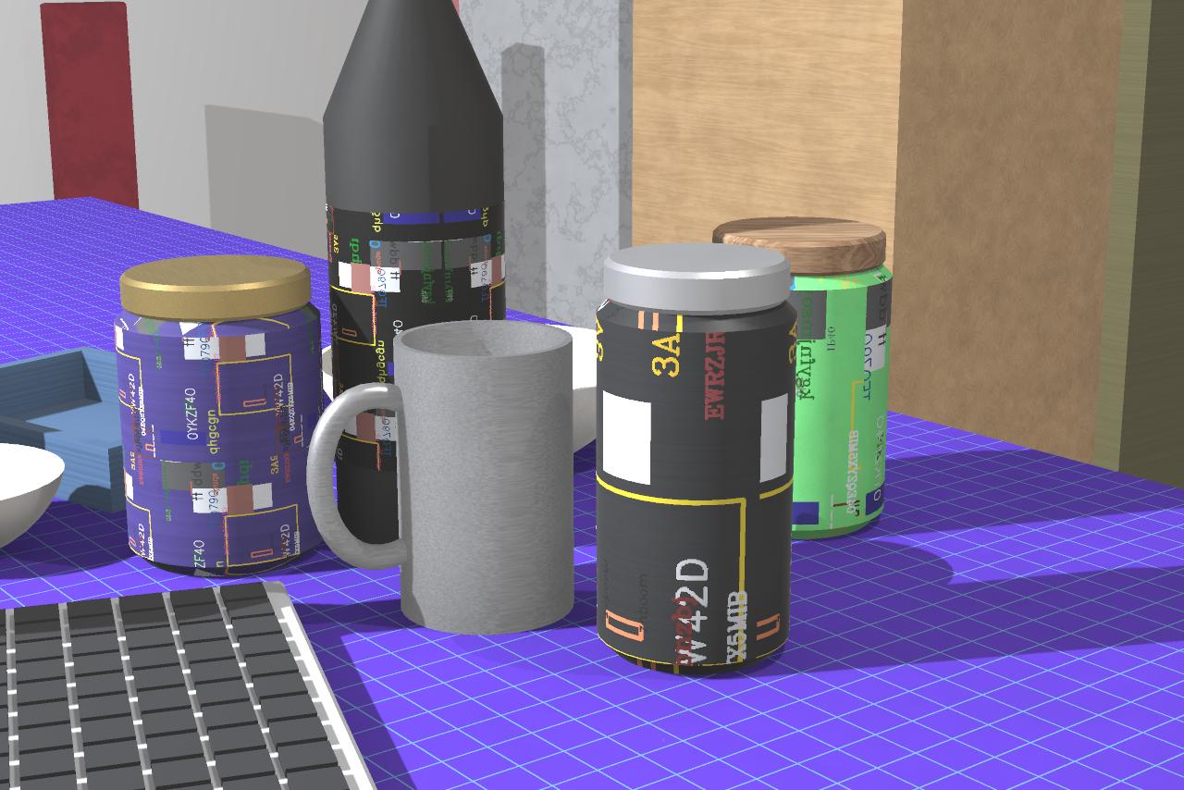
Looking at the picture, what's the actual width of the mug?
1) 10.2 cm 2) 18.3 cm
1

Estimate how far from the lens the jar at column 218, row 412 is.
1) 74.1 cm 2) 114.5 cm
1

